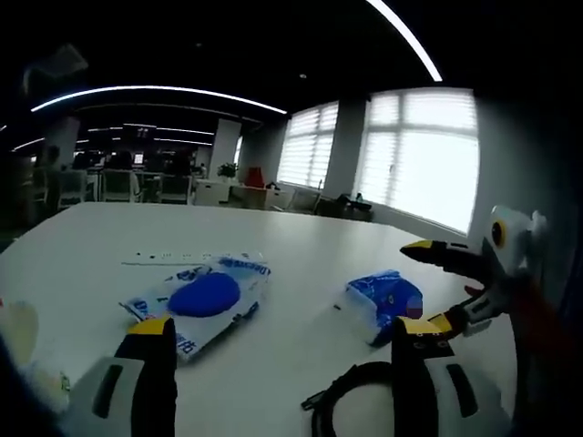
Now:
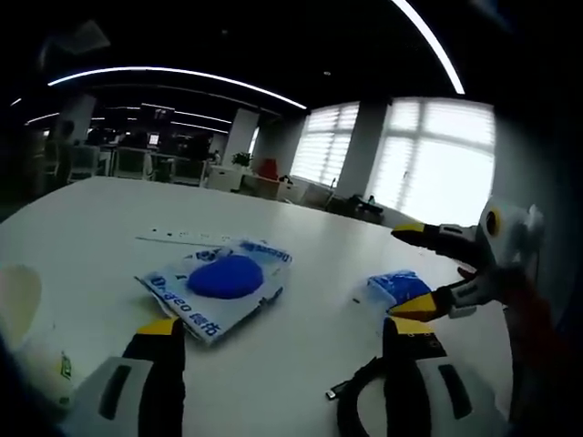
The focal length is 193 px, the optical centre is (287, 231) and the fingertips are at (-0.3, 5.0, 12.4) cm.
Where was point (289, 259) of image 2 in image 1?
[267, 272]
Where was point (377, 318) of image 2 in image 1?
[361, 323]
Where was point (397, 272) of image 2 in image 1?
[379, 274]
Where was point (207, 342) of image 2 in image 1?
[184, 359]
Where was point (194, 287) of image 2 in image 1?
[174, 307]
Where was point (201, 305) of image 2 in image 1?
[180, 324]
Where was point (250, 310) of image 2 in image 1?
[224, 327]
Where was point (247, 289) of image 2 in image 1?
[224, 305]
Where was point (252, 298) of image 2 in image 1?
[228, 314]
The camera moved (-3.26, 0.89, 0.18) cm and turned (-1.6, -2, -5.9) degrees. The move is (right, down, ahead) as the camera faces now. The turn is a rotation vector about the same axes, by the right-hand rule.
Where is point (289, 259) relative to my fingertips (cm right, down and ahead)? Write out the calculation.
Same point in image 1: (267, 272)
Lens distortion: small
With the camera's turn undone = (267, 272) rotated by (1.6, 2, 5.9) degrees = (270, 264)
Parallax in x = 270 - 289 = -19 px
Pixels from centre = 270 - 287 = -17 px
Depth = (focal length × move right - pixels from centre × move ahead) / parallax = (193 × (-3.26) - (-17) × 0.18) / (-19) = (-629.18 - (-3.06)) / (-19) = -626.12 / (-19) = 33.0 cm
Right of the camera ≈ 0.2 cm
Down from the camera ≈ 4.9 cm
From the fingertips = (right, down, depth) - fingertips = (0.2, 4.9, 33.0) - (-0.3, 5.0, 12.4) = (0.5, -0.1, 20.6) cm
If I closed now, would that point be between the fingertips? no
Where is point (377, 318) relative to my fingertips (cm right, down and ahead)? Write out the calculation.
Same point in image 1: (361, 323)
Lens distortion: too large to triangulate
Depth ≈ 23.2 cm
Right of the camera ≈ 12.7 cm
Down from the camera ≈ 12.3 cm
From the fingertips = (right, down, depth) - fingertips = (12.7, 12.3, 23.2) - (-0.3, 5.0, 12.4) = (13.0, 7.3, 10.8) cm
If I closed now, would that point be between the fingertips? no
